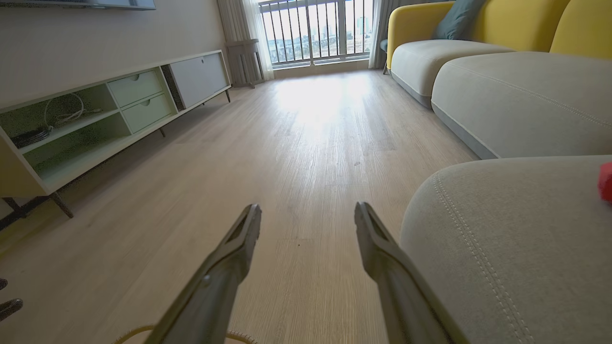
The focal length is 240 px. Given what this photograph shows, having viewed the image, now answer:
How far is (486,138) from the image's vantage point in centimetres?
86.5

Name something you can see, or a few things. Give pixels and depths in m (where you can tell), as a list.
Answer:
- window [316, 29]
- seat [501, 248]: 0.240 m
- low TV cabinet [95, 119]: 1.138 m

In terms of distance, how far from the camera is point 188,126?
1.98m

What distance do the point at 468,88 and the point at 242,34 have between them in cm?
302.9

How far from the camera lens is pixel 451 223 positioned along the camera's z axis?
30.5 cm

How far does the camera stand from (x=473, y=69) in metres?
1.01

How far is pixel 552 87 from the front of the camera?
0.63 m

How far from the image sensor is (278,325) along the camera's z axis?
533 mm

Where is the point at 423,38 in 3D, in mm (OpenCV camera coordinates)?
(1169, -1316, 2310)

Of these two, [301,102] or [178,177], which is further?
[301,102]

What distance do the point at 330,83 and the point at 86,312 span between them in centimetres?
269.2

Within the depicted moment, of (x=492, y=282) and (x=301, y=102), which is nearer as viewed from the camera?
(x=492, y=282)

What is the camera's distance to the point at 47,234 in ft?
3.14

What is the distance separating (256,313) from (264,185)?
22.02 inches

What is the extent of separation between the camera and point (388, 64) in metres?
2.59

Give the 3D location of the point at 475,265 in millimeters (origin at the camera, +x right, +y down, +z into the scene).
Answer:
(182, 101, 248)

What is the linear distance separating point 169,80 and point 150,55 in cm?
51.5

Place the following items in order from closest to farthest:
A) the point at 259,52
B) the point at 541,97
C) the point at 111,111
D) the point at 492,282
the point at 492,282
the point at 541,97
the point at 111,111
the point at 259,52
